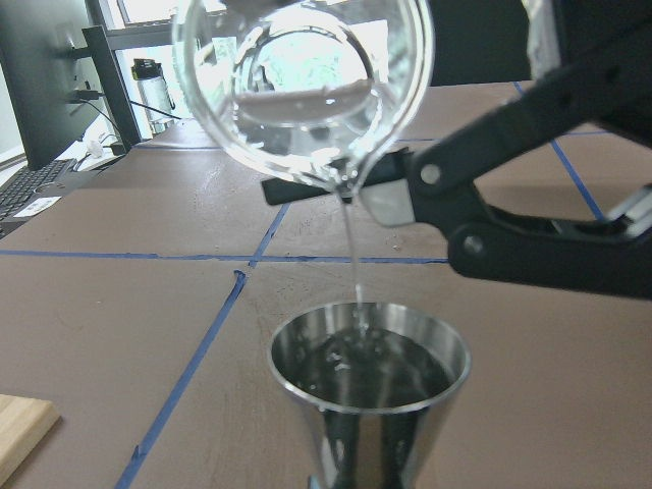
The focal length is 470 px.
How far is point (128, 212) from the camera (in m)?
0.715
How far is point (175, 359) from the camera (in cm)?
42.7
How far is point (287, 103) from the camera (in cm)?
12.2
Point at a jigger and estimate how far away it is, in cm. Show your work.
Position in the image: (372, 440)
Endpoints: (289, 395), (454, 395)
Apparent size = 454 - 289 = 165 px
Actual size ~ 5.9 cm
Depth = focal length * actual size / apparent size = 470 * 5.9 / 165 = 16.8 cm
